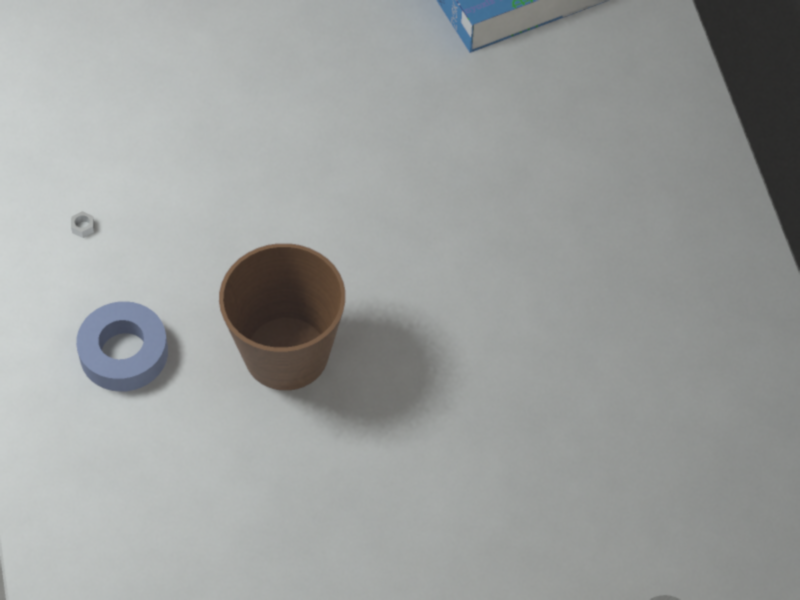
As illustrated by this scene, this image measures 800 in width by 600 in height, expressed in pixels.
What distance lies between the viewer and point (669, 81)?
1513 millimetres

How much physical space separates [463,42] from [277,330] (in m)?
0.300

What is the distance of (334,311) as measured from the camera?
52.80 inches

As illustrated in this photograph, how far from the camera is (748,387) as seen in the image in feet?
4.505

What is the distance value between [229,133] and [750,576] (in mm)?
514

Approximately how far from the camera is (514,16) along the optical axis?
1515 mm

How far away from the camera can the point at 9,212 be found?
4.727 feet

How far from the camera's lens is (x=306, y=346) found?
129.5 centimetres

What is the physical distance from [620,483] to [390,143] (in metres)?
0.327

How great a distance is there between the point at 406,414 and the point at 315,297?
10.4cm

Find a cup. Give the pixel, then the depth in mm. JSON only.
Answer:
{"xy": [283, 312], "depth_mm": 1388}

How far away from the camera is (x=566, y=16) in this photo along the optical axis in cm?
154.5

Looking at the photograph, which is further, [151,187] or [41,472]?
[151,187]

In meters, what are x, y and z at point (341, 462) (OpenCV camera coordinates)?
(-0.040, 0.112, 1.338)

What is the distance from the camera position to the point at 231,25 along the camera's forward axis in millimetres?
1536

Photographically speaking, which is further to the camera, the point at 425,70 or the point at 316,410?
the point at 425,70

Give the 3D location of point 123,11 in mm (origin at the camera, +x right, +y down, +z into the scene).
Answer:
(-220, -229, 1541)
